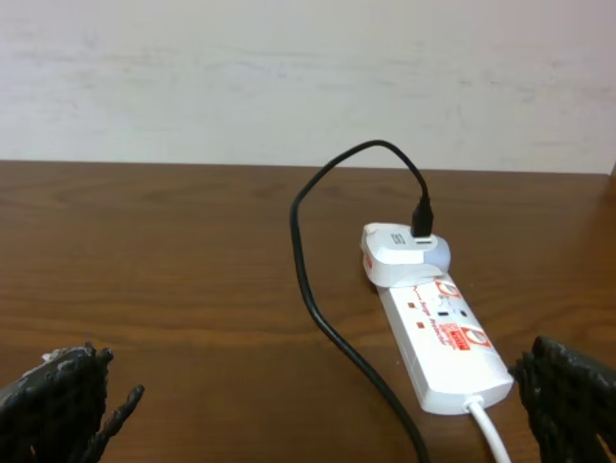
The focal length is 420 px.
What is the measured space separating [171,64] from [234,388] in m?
0.426

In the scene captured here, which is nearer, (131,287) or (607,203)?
(131,287)

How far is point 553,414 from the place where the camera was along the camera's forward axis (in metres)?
0.082

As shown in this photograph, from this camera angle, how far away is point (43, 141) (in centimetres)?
56.9

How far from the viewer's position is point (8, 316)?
33.0 cm

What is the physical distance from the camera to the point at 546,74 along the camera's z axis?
1.921 ft

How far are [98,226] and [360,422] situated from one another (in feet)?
1.115

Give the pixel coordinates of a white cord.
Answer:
(491, 430)

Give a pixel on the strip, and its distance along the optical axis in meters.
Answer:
(443,340), 0.301 meters

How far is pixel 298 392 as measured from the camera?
287 millimetres

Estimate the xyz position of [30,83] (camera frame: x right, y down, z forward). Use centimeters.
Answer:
(-35.7, -19.0, 52.9)

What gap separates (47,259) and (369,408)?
1.072 feet

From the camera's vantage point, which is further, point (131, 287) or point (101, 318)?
point (131, 287)

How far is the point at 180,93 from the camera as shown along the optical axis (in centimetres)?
55.5

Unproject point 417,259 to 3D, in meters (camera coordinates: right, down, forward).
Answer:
(0.089, 0.023, 0.342)

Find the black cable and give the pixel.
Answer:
[315,314]

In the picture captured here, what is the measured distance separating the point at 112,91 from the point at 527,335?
0.552 metres

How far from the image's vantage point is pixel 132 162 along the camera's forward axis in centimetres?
59.8

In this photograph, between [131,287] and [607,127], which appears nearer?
[131,287]

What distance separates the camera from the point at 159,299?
0.358 meters
